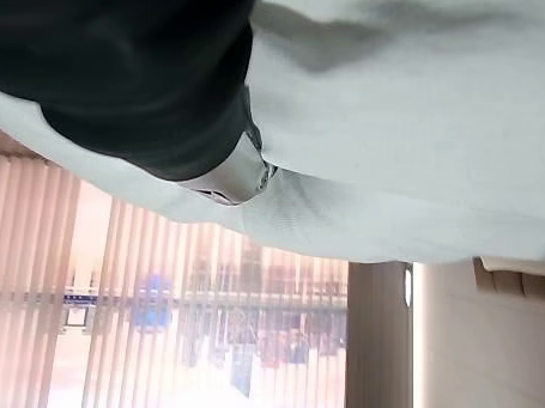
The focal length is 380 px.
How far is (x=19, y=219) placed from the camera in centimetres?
171.4

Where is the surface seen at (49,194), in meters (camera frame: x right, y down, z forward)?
(-1.021, -0.044, 1.741)

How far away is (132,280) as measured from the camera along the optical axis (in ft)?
5.793

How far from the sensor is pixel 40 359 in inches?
66.44

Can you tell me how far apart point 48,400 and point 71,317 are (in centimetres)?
36.2

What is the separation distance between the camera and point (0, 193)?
5.610 ft

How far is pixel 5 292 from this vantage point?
1683 millimetres

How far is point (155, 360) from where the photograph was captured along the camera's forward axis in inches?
69.19

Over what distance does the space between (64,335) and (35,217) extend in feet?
1.799

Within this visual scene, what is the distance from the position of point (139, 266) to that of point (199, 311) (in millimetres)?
353

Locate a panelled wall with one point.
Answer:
(543, 382)

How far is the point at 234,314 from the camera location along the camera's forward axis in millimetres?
1820

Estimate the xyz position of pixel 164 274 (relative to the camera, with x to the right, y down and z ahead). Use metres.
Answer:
(-0.508, 0.333, 1.788)

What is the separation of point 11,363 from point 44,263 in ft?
1.456

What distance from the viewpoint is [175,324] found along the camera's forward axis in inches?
70.08
